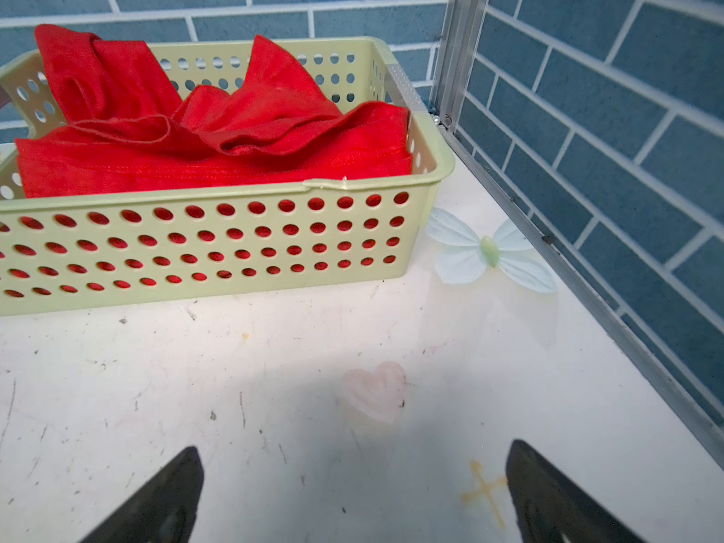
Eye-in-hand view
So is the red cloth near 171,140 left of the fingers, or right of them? Left, that's it.
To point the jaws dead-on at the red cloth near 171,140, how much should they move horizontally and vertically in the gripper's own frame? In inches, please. Shift 3.8 inches left and 3.0 inches up.
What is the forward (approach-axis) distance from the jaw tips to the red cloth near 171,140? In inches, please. The red cloth near 171,140: 4.6 inches.
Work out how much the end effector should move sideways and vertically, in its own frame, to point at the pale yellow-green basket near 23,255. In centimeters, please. You'd move 17.5 centimeters left and 2.5 centimeters up.
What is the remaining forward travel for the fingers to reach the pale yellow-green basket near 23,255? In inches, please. Approximately 3.5 inches.
